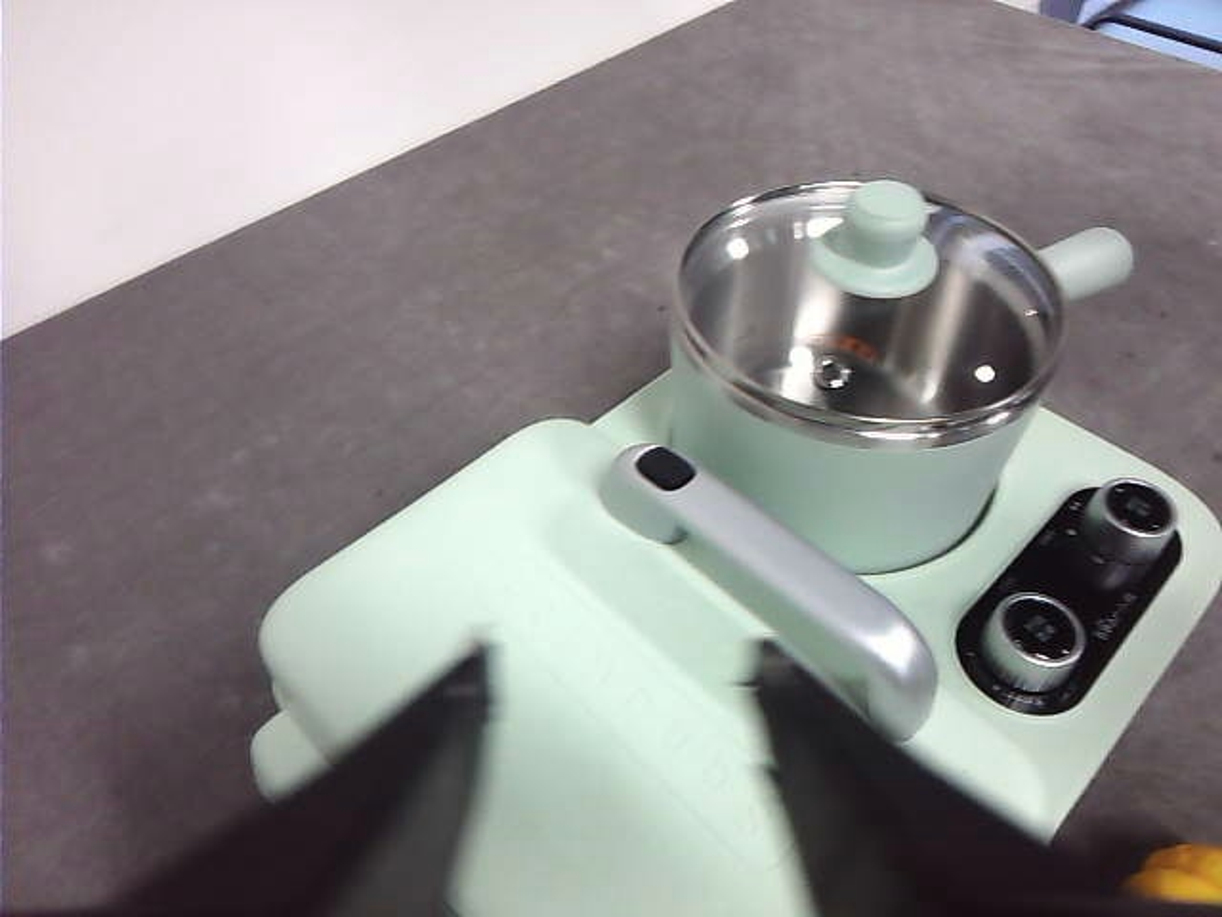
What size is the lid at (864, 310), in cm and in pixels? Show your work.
Actual size ≈ 15.1 cm
Edge pixels: (687, 247), (1047, 376)
Size in the image = √((1047 - 687)² + (376 - 247)²) = 382 px
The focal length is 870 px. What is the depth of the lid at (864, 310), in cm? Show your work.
Distance = focal length · actual size / size in the image = 870 · 15.1 / 382 = 34.4 cm
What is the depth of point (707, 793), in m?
0.28
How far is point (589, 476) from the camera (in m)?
0.37
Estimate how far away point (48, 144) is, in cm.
52.6
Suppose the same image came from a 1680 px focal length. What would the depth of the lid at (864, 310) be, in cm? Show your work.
Distance = focal length · actual size / size in the image = 1680 · 15.1 / 382 = 66.4 cm
